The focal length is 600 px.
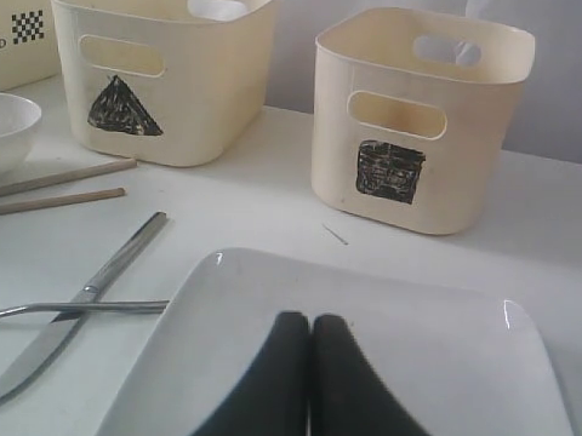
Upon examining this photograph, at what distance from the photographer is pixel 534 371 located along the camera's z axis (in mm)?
358

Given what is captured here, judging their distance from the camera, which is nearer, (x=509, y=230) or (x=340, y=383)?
(x=340, y=383)

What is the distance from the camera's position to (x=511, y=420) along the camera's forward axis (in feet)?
1.12

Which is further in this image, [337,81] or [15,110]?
[15,110]

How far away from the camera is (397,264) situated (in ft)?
1.57

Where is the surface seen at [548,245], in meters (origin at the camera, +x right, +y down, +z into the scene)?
(0.225, 0.024, 0.520)

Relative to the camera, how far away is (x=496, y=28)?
0.61m

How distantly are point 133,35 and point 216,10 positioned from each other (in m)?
0.26

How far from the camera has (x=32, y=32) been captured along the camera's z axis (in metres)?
0.72

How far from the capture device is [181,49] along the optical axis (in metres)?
0.53

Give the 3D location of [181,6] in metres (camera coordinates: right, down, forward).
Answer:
(-0.140, -0.271, 0.763)

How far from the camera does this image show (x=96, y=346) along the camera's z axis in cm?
38.1

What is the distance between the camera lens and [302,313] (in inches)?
16.07

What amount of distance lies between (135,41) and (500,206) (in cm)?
37.6

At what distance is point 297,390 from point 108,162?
543mm

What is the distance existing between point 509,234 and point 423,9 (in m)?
0.32

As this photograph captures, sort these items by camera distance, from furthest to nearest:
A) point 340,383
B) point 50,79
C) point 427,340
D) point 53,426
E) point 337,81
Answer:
point 50,79 → point 337,81 → point 427,340 → point 53,426 → point 340,383

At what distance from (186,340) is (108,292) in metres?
0.08

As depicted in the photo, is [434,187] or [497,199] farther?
[497,199]

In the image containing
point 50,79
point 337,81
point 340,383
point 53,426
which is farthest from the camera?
point 50,79

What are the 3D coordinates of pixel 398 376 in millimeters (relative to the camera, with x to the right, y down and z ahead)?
(65, 96, 367)

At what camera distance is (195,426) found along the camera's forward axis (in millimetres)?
329

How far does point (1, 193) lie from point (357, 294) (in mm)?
326
